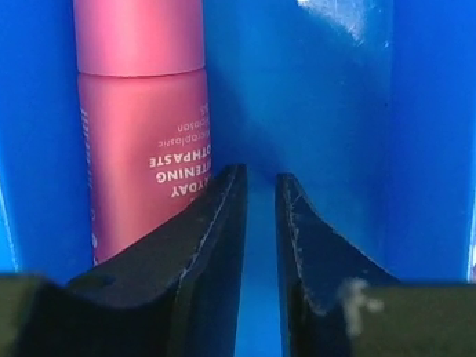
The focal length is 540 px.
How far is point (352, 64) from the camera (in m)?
0.147
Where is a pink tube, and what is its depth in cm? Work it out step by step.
Position in the image: (137, 17)
Edge pixels: (82, 117), (207, 109)
Span in pixels = √((207 - 82)² + (117 - 109)²) = 125 px
Actual span ≈ 2.9 cm
Depth = focal length × actual span / span in pixels = 540 × 2.9 / 125 = 12.5 cm
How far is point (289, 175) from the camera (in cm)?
13.4
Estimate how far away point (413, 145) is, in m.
0.137
